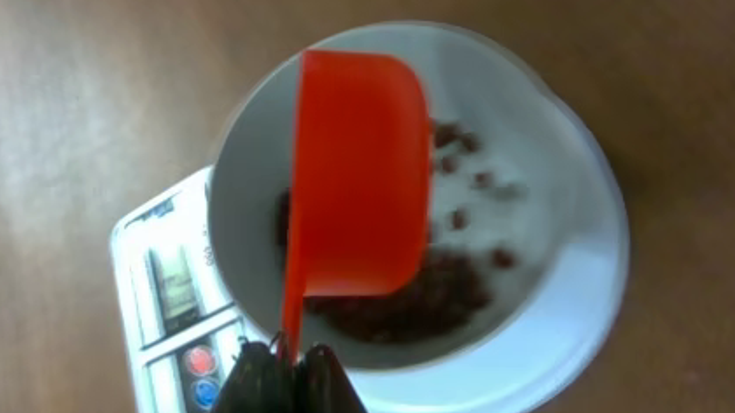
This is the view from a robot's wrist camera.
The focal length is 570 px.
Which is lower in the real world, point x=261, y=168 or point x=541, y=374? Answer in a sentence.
Point x=541, y=374 is lower.
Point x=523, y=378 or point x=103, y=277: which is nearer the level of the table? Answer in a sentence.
Point x=103, y=277 is lower.
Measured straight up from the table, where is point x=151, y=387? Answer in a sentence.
It's 0.015 m up.
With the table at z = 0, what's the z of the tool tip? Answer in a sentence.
The tips are 0.159 m up.
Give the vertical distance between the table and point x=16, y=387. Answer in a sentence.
It's 0.000 m up.
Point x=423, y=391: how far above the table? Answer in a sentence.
Its height is 0.037 m.
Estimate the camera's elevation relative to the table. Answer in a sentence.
It's 0.253 m up.
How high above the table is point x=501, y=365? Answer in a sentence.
It's 0.038 m up.
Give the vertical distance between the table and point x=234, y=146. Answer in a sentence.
It's 0.083 m up.
